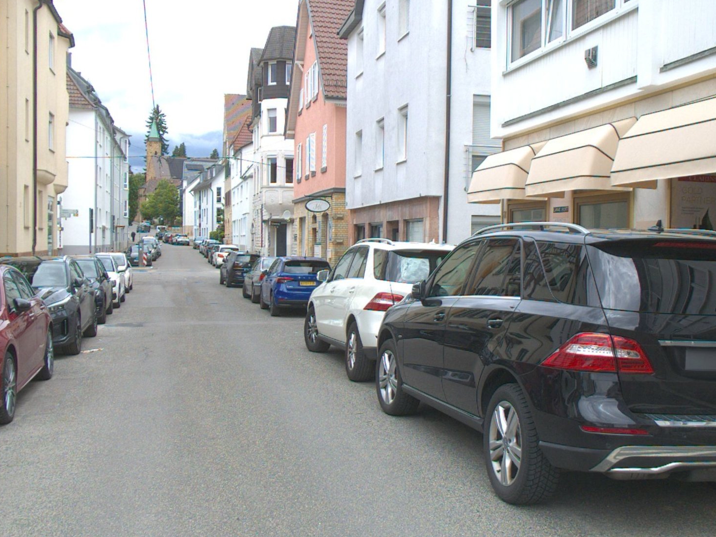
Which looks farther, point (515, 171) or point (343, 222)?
point (343, 222)

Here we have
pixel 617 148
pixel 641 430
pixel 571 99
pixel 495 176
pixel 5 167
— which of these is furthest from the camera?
pixel 5 167

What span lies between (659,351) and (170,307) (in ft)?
62.9

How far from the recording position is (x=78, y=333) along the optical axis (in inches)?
494

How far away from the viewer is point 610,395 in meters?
4.43

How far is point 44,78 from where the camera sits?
30258 millimetres

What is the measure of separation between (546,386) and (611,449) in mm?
507

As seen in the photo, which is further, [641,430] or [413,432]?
[413,432]

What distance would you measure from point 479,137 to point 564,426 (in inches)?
634

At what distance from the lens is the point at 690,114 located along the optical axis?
8628 millimetres

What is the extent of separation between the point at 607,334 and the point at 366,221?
71.5 ft

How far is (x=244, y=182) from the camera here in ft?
237

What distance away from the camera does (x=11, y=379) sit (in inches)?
293

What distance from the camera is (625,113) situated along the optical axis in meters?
10.9

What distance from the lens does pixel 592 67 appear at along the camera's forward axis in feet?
37.5

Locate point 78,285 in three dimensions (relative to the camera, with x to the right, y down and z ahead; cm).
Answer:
(-464, 27, 1313)

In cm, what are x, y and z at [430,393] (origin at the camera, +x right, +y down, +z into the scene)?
(74, 121, 803)

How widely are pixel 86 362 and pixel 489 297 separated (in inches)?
302

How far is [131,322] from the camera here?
18083mm

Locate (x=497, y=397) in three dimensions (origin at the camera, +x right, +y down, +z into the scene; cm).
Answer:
(94, 83, 535)

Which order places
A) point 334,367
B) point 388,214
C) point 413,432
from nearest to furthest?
point 413,432 → point 334,367 → point 388,214

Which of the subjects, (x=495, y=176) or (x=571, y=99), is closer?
(x=571, y=99)

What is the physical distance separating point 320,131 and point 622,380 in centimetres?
3062
